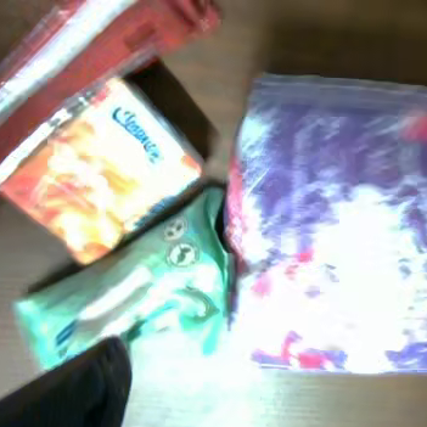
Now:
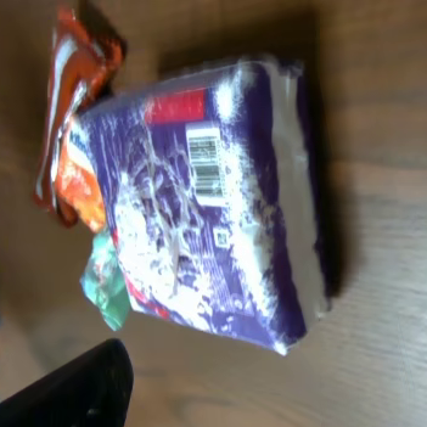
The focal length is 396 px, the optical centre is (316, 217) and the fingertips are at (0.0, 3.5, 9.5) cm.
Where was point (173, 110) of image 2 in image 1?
out of view
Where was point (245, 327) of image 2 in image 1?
out of view
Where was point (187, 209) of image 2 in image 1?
out of view
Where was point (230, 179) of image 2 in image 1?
out of view
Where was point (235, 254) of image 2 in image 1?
out of view
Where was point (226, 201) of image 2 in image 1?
out of view
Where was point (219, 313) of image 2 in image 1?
[415, 345]
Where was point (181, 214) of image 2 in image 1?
out of view
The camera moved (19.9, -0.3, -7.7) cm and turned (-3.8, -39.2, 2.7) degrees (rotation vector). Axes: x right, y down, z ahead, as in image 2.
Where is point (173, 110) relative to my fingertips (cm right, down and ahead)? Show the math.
In image 1: out of view, so can't triangulate
Estimated depth ~ 16.5 cm
Right of the camera = (x - centre x) * depth / focal length = (173 - 316) * 16.5 / 396 = -6.0 cm
Down from the camera = (y - centre y) * depth / focal length = (110 - 217) * 16.5 / 396 = -4.5 cm
From the fingertips = (right, down, depth) - fingertips = (-6.0, -4.5, 16.5) - (0.0, 3.5, 9.5) = (-6.0, -8.0, 7.0) cm
Between the fingers? no
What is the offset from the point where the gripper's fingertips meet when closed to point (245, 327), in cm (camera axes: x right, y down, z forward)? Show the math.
In image 1: out of view, so can't triangulate
Estimated depth ~ 18.6 cm
Right of the camera = (x - centre x) * depth / focal length = (245 - 316) * 18.6 / 396 = -3.3 cm
Down from the camera = (y - centre y) * depth / focal length = (327 - 217) * 18.6 / 396 = 5.2 cm
From the fingertips = (right, down, depth) - fingertips = (-3.3, 5.2, 18.6) - (0.0, 3.5, 9.5) = (-3.3, 1.7, 9.1) cm
Between the fingers? no
